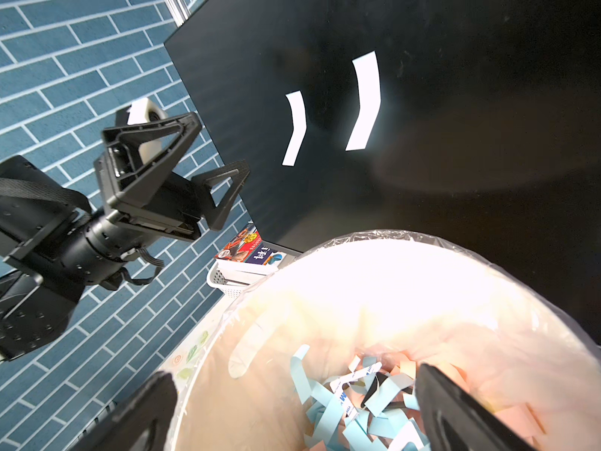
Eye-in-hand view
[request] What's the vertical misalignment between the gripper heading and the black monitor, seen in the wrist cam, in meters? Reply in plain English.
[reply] Seen from the wrist camera, the black monitor sits off the gripper axis vertically, at 0.048 m up.
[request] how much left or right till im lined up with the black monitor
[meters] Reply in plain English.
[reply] Measured sideways from the fingers, the position of the black monitor is 0.157 m right.
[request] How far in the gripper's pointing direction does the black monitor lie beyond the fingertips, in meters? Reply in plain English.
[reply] The approach depth from the fingertips to the black monitor is about 0.131 m.
